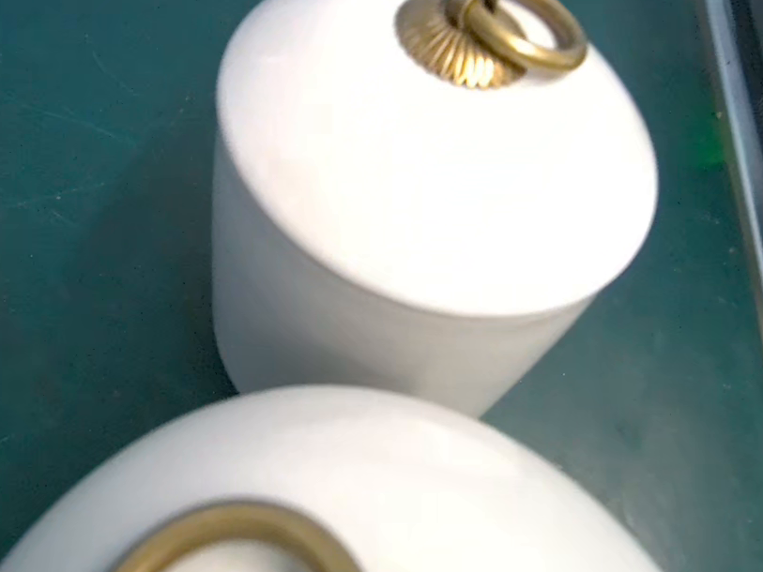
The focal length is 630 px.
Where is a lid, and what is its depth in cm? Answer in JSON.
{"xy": [473, 201], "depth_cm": 9.0}
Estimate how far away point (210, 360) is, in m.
0.153
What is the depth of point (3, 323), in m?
0.149
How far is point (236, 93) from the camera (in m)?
0.098
